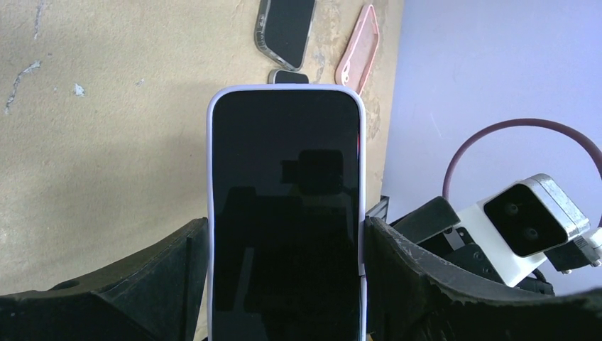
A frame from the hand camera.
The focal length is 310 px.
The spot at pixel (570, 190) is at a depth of 0.570 m.
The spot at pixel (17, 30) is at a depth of 0.145 m.
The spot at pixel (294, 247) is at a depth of 0.143 m.
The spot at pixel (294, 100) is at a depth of 0.142 m.
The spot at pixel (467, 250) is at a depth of 0.205 m.
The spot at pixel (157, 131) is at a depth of 0.215 m.
